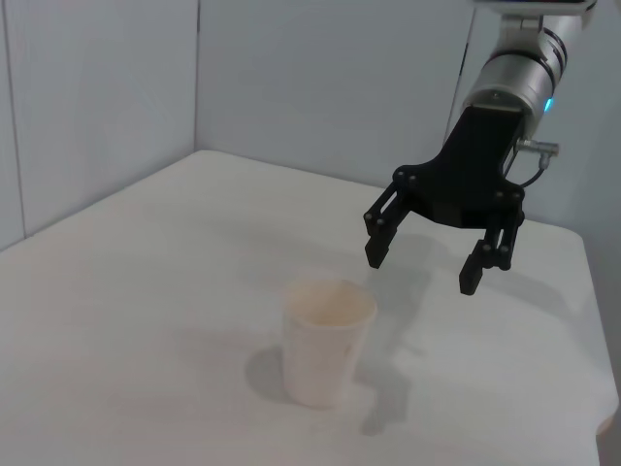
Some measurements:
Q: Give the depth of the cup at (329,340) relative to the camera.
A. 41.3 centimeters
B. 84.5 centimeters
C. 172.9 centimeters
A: A.
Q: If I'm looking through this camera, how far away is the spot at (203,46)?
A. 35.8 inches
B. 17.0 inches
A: A.
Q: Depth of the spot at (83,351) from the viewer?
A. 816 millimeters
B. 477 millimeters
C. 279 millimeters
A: B.
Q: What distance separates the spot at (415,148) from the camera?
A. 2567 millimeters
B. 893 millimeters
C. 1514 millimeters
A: B.
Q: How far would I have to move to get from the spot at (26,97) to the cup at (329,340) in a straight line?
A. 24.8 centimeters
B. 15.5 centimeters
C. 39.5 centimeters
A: C.
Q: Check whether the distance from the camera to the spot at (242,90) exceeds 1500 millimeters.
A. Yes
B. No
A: B.
